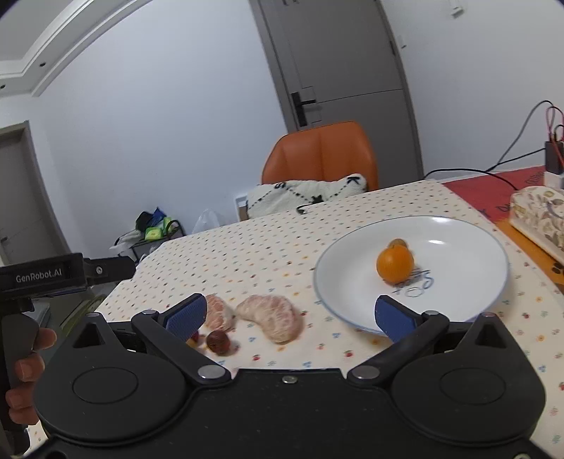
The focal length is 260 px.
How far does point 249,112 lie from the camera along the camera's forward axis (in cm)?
161.2

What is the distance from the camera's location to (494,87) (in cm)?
63.9

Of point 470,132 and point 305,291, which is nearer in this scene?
point 305,291

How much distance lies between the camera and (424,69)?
1124mm

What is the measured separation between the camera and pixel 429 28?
865 mm

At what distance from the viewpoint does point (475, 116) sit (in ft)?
2.771

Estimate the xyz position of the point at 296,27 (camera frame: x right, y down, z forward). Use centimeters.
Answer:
(4.5, -134.3, 134.0)

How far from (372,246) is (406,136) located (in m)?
1.594

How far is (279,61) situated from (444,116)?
41.99 inches

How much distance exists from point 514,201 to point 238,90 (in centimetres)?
169.9

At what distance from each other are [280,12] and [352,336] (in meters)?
1.890

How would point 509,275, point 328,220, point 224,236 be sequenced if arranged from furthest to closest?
1. point 224,236
2. point 328,220
3. point 509,275

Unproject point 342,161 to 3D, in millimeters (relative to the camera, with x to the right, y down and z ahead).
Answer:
(197, -265, 935)

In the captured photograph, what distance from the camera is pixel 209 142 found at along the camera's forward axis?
1703mm

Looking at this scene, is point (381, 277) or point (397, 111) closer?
point (381, 277)

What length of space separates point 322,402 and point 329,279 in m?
0.229

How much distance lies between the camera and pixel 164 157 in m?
1.759

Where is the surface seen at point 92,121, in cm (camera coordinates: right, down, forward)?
(-169.5, -96.2, 163.9)

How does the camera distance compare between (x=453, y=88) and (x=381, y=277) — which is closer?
(x=381, y=277)

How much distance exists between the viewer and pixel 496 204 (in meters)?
0.355

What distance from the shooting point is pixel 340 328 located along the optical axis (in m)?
0.238

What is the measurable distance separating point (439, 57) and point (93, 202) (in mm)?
2810

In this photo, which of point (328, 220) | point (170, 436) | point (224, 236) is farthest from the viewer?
point (224, 236)
